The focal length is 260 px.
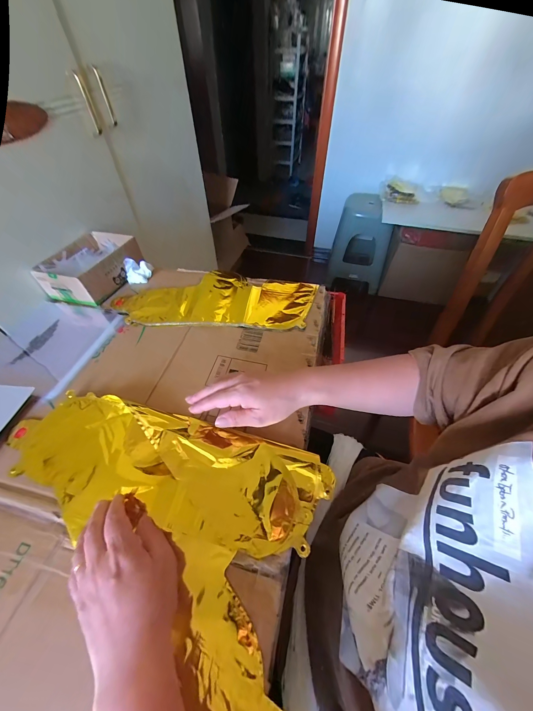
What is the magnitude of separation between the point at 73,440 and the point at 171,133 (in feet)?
3.882

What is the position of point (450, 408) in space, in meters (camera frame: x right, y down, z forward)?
(0.222, 0.064, 0.309)

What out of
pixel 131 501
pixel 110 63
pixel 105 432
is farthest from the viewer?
pixel 110 63

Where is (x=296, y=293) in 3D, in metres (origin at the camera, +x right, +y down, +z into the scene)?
(0.068, -0.140, 0.575)

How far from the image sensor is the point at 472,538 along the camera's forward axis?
0.625 feet

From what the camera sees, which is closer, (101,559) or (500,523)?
(500,523)

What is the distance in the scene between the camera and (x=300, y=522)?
0.976ft

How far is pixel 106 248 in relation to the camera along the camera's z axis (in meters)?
0.635

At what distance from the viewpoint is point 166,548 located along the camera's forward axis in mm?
257

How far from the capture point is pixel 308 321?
51.3 cm

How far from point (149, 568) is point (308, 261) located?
2.171 metres

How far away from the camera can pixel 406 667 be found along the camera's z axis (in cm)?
17.2

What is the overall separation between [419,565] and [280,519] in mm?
143

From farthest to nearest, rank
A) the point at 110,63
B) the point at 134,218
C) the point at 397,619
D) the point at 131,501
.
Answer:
the point at 134,218 > the point at 110,63 > the point at 131,501 > the point at 397,619

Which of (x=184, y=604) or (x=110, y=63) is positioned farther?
(x=110, y=63)

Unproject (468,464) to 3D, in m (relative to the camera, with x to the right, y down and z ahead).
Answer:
(0.175, 0.095, 0.222)

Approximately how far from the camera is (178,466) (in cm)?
31.7

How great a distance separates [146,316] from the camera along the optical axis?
0.520m

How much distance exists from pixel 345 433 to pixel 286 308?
35.4cm

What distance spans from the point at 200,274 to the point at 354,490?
0.559 m

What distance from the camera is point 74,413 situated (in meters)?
0.376

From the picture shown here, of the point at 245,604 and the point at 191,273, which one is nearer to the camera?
the point at 245,604

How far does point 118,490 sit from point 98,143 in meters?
0.780
